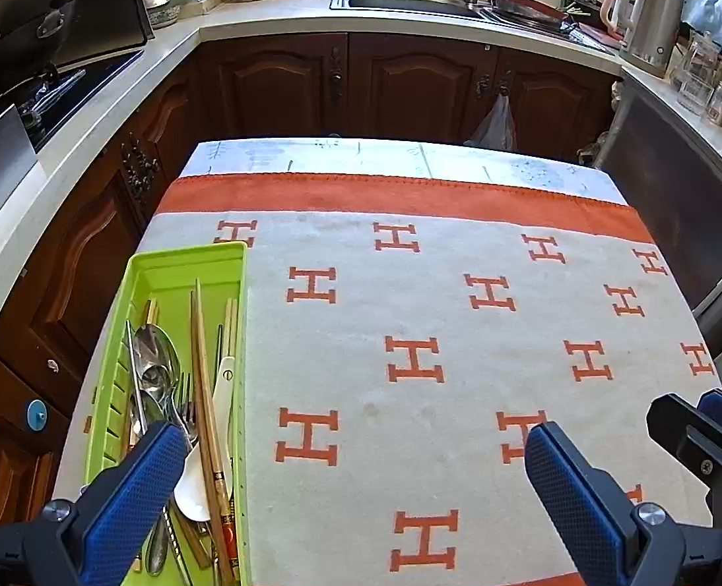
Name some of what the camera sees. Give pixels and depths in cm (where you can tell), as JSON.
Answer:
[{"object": "white spoon", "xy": [194, 490], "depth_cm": 23.7}, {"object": "lime-green utensil tray", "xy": [154, 273], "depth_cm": 36.0}, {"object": "sink", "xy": [405, 2], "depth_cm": 96.9}, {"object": "kettle", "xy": [649, 22]}]

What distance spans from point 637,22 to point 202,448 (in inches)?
52.13

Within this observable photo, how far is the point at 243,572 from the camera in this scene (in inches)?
7.45

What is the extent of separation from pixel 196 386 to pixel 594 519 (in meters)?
0.273

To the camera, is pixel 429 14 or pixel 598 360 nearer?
pixel 598 360

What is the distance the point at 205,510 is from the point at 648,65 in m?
1.341

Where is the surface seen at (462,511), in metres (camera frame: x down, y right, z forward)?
(0.159, 0.076, 0.260)

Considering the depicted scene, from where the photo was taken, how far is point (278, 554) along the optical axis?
0.234 meters

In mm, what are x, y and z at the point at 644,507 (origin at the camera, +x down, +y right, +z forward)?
(47, 64, 64)

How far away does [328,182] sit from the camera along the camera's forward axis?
0.493 m

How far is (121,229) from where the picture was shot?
564mm

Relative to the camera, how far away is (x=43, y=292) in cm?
37.3

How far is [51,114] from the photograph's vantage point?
462 millimetres

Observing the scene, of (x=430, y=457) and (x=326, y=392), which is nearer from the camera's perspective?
(x=430, y=457)

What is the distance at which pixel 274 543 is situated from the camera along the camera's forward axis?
239mm

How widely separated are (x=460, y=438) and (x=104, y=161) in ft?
1.900

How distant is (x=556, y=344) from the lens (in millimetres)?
355
